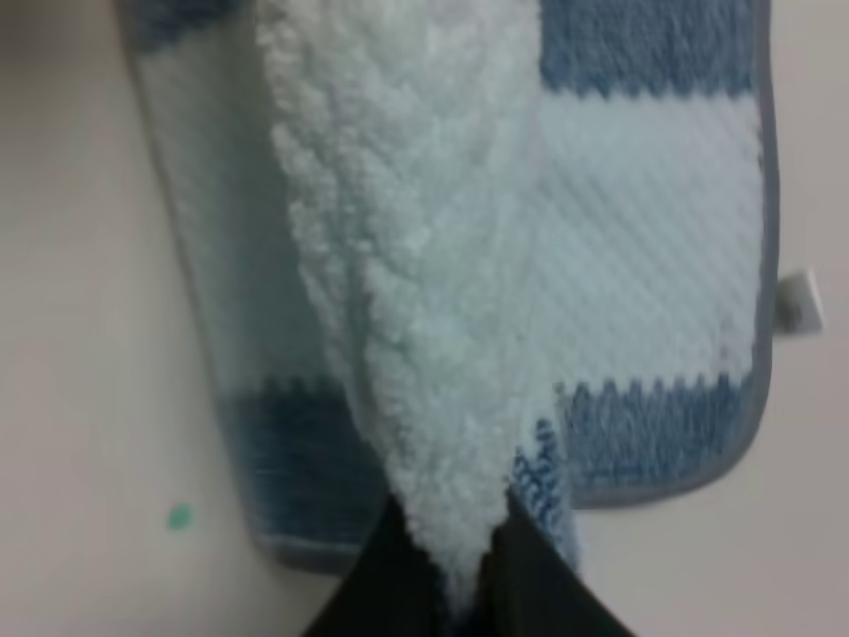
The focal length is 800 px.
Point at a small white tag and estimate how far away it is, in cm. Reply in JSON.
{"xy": [801, 299], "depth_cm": 24.6}
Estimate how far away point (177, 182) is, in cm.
21.7
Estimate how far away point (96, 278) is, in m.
0.22
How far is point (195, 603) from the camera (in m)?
0.25
